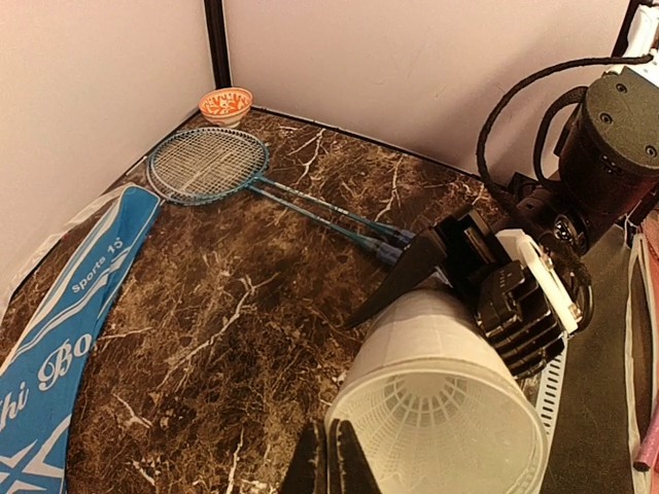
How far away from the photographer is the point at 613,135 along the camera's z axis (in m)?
0.114

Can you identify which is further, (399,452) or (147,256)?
(147,256)

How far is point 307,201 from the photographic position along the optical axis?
582 mm

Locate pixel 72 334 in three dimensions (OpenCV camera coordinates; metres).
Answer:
(-0.350, 0.122, 0.404)

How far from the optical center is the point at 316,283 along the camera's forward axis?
48.8 centimetres

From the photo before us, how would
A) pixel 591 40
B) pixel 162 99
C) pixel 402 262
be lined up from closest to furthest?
1. pixel 402 262
2. pixel 591 40
3. pixel 162 99

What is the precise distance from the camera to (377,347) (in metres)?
0.116

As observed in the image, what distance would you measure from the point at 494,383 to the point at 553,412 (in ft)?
1.397

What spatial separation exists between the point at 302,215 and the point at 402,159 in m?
0.243

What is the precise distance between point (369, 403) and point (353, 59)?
2.293 feet

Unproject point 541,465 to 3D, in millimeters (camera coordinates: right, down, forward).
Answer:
(69, 68, 81)

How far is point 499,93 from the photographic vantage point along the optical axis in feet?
1.816

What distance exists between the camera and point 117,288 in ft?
1.516

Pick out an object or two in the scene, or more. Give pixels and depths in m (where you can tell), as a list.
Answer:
- racket heads (206,165): 0.627 m
- white shuttlecock (454,422)
- tube (423,329): 0.115 m

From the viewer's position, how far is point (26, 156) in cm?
42.6

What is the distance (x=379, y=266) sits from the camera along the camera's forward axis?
508 millimetres

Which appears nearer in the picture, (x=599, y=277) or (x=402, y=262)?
(x=402, y=262)

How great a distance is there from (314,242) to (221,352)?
0.212m
